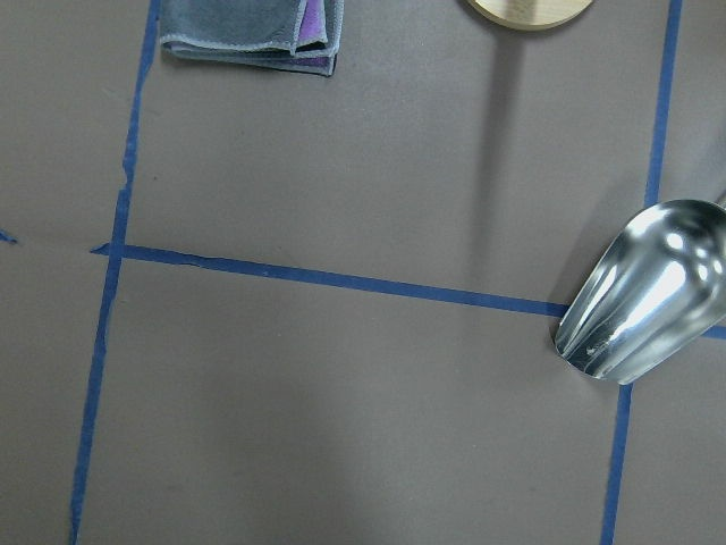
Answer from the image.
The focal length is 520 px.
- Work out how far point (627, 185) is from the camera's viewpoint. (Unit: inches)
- 16.1 inches
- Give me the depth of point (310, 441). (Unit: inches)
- 15.7 inches
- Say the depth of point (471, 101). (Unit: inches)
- 16.0 inches
